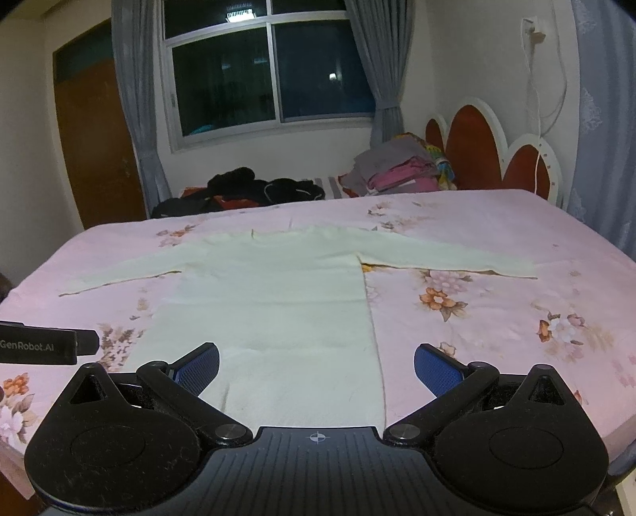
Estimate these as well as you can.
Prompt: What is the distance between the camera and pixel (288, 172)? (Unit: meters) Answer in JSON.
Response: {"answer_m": 2.174}

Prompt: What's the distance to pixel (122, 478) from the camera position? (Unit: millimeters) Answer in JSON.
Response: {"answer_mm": 35}

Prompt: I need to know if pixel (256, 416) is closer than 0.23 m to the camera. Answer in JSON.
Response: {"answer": false}

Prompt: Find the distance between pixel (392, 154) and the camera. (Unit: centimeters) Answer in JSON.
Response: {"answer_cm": 168.2}

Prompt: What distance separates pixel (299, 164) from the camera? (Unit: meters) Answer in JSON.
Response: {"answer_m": 2.152}

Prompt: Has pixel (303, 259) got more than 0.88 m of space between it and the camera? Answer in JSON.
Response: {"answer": false}

